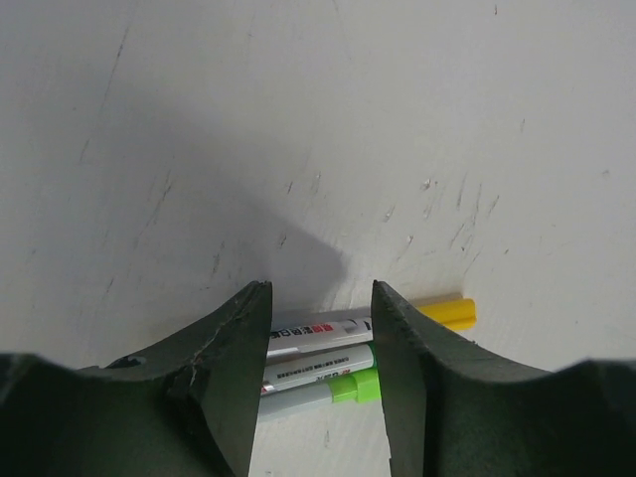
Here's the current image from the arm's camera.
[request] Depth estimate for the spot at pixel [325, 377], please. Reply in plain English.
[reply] In camera coordinates, the spot at pixel [325, 377] has a depth of 16.5 centimeters.
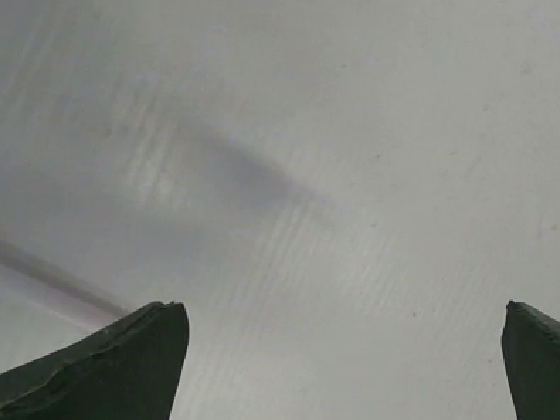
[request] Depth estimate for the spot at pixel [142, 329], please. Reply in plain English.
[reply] In camera coordinates, the spot at pixel [142, 329] has a depth of 12.1 centimeters.
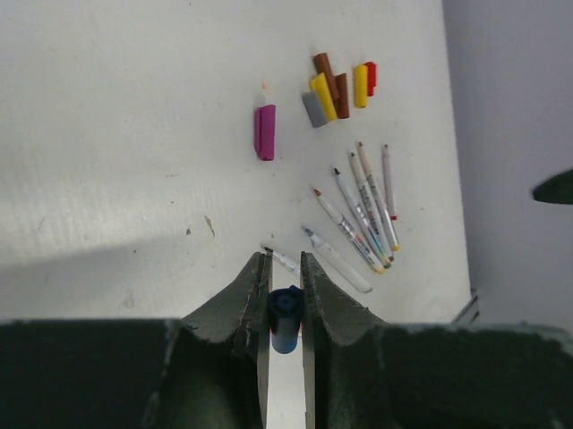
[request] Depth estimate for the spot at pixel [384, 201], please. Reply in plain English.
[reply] In camera coordinates, the spot at pixel [384, 201] has a depth of 39.9 centimeters.
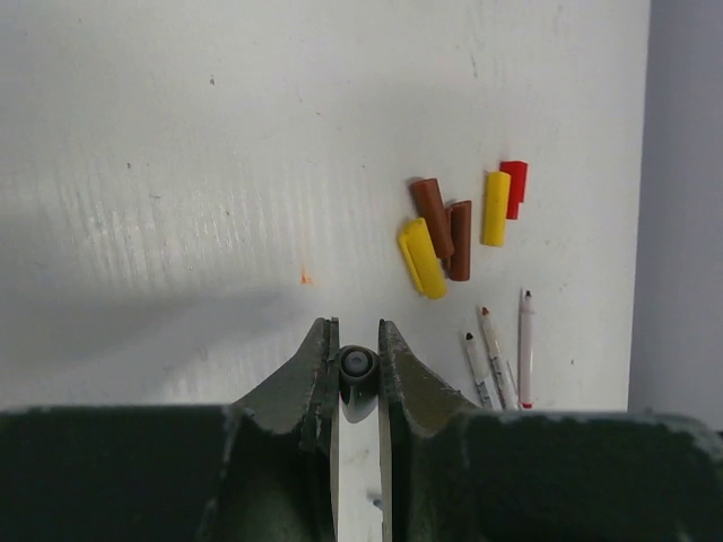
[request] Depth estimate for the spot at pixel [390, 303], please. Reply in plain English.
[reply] In camera coordinates, the spot at pixel [390, 303] has a depth of 21.0 centimeters.
